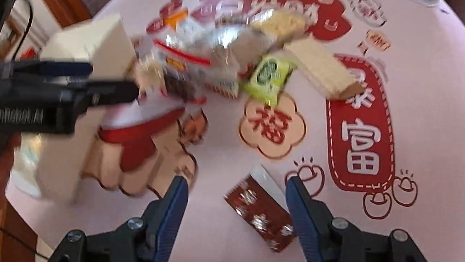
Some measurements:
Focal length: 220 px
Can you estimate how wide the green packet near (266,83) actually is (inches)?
1.7 in
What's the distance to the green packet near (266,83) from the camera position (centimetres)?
27.1 cm
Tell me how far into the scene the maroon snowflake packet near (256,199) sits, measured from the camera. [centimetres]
21.1 cm
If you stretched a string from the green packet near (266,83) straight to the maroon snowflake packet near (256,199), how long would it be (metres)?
0.142 m
